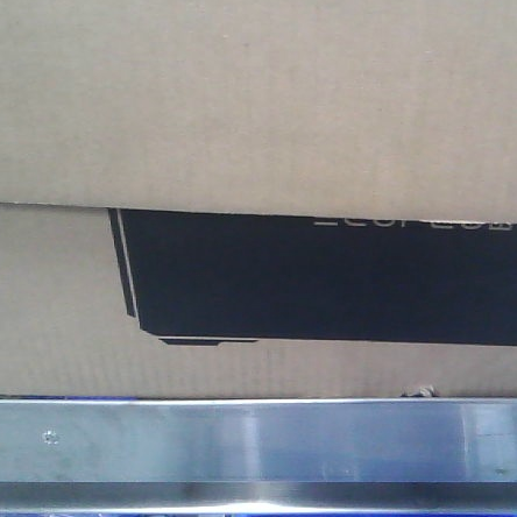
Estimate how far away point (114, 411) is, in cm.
29.5
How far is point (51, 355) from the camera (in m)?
0.278
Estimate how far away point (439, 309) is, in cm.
26.4
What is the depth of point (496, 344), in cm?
27.7
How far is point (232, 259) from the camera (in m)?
0.250
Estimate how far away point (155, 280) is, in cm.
25.5
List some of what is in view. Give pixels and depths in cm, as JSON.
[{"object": "brown cardboard box black print", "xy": [245, 217], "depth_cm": 24.0}]
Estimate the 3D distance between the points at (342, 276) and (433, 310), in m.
0.046
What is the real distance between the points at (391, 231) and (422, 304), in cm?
4.2
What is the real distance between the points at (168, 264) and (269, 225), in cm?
4.9
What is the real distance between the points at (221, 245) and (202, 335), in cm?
5.3
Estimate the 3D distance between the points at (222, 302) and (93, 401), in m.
0.095
